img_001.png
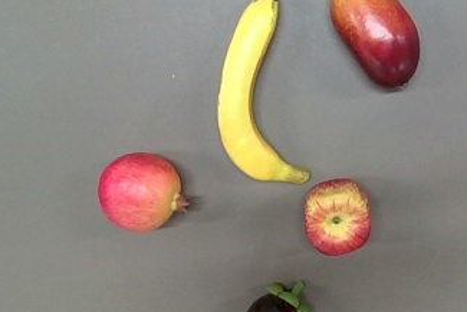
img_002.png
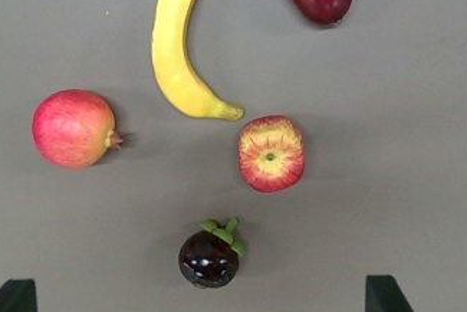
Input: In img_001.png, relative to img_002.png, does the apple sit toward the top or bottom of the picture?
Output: bottom
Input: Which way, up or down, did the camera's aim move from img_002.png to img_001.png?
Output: up
